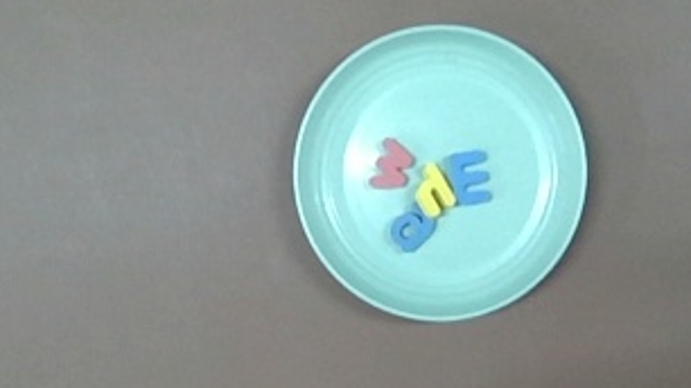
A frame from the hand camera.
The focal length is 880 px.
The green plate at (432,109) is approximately 19.9 cm in width.
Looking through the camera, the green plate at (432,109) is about 60.9 cm away.
